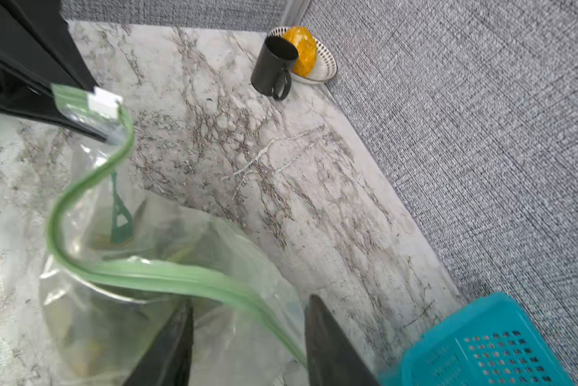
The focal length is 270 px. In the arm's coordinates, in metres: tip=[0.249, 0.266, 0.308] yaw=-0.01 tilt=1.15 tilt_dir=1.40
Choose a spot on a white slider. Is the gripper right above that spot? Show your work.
White slider: pixel (104, 100)
Going straight down, the gripper lands at: (169, 363)
Gap right in the image ≈ -0.077 m
Gap up in the image ≈ 0.086 m
Image right, in the arm's axes = (cos(yaw), sin(yaw)) = (cos(-0.01), sin(-0.01)) = (1.000, -0.010)
Image up, in the arm's axes = (-sin(yaw), cos(yaw)) = (0.010, 1.000)
Move = gap right × image right + gap up × image up = -0.077 × (1.000, -0.010) + 0.086 × (0.010, 1.000) = (-0.076, 0.087) m
Goal = tip + move = (0.249, 0.266) + (-0.076, 0.087) = (0.173, 0.353) m
Length of the move = √((-0.076)² + 0.087²) = 0.116 m
Lined up (within 0.02 m)? 0.116 ≥ 0.02, so no
